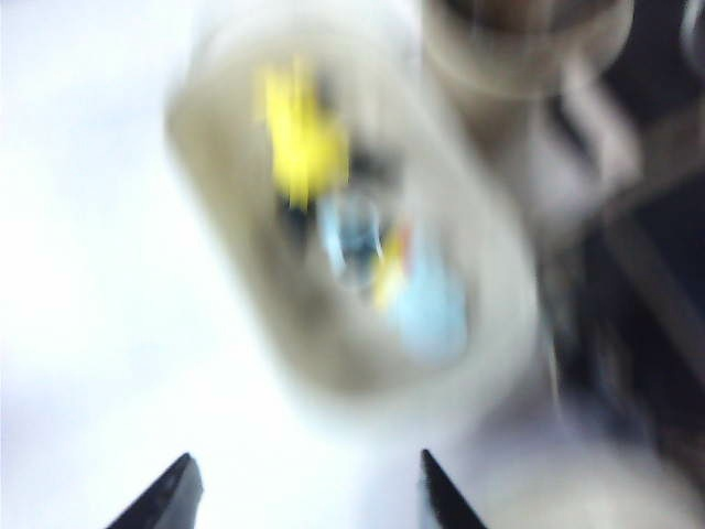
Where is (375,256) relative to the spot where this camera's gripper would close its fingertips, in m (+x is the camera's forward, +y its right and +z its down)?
(0.117, 0.016, -0.040)

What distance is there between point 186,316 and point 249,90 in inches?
4.46

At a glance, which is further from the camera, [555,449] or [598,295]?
[555,449]

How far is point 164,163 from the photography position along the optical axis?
10.27 inches

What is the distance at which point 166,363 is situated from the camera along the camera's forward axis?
0.243m

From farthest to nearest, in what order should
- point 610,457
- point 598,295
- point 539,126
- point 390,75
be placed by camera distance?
point 539,126 > point 390,75 > point 610,457 > point 598,295

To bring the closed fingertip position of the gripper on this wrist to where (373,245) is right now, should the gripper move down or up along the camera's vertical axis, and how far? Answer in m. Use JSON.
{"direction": "up", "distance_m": 0.045}

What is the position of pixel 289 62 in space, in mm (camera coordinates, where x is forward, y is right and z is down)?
(237, -33, -95)

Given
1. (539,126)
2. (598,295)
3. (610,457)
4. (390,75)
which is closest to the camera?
(598,295)

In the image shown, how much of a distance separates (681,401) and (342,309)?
0.445ft

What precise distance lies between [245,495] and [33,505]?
10.0 centimetres

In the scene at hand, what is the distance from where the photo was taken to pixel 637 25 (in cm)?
26.5

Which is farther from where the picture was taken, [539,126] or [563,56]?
[539,126]

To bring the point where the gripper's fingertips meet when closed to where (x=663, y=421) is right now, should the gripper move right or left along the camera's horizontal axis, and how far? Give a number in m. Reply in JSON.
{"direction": "right", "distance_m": 0.111}

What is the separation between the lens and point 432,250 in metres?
0.212

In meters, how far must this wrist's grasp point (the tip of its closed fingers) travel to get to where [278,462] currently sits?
0.152

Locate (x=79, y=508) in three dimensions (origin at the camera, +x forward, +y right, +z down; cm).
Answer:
(23.4, -13.0, 11.4)

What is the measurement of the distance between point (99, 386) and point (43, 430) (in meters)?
0.033

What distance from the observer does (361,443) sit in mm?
235

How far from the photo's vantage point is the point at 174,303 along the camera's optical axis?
0.813ft

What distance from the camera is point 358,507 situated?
0.757ft

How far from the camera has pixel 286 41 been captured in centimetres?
23.1

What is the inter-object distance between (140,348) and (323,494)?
112 millimetres

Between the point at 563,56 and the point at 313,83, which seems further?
the point at 313,83

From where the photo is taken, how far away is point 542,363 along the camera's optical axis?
0.780 feet

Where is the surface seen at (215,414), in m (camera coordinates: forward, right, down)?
(0.239, -0.068, 0.072)

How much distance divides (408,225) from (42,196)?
0.622 ft
